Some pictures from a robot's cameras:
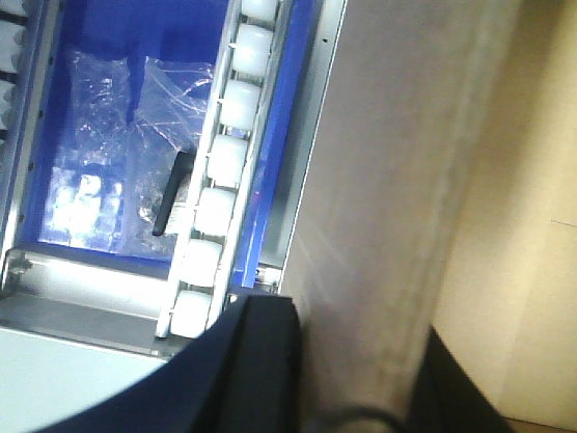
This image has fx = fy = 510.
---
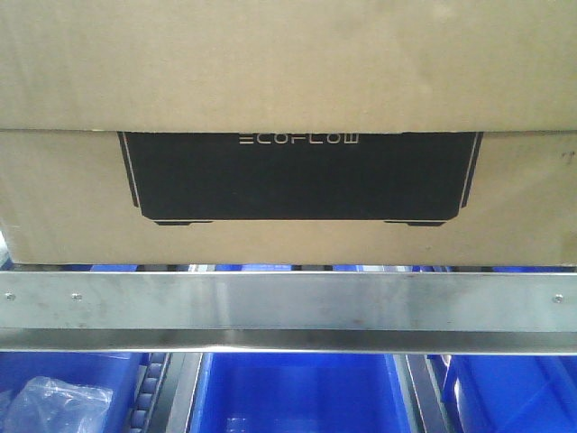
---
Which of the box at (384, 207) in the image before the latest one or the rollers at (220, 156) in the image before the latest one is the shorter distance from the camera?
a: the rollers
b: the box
b: the box
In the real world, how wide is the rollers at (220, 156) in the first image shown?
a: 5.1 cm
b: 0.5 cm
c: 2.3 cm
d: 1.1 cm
c: 2.3 cm
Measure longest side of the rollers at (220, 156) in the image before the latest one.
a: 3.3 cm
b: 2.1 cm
a: 3.3 cm
